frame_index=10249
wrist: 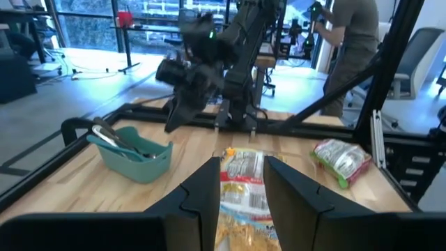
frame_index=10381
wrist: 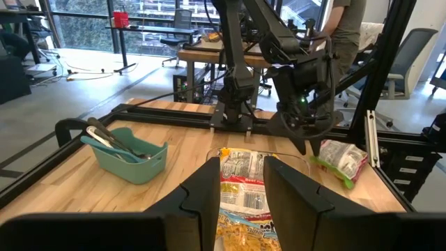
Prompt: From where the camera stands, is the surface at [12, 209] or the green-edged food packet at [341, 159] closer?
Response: The surface at [12, 209]

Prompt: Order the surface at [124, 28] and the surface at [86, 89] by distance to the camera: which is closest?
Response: The surface at [86, 89]

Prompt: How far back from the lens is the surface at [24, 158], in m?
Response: Approximately 1.84m

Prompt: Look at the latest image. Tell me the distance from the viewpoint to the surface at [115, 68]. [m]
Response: Approximately 4.19m

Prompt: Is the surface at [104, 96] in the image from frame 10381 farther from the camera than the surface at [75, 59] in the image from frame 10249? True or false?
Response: False

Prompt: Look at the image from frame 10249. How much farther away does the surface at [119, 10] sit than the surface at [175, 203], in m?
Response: Approximately 3.96m

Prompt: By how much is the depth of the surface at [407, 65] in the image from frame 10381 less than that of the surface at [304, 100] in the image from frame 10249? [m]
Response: 0.88m

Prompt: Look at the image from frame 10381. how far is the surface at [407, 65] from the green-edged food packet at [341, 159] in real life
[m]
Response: Approximately 2.46m

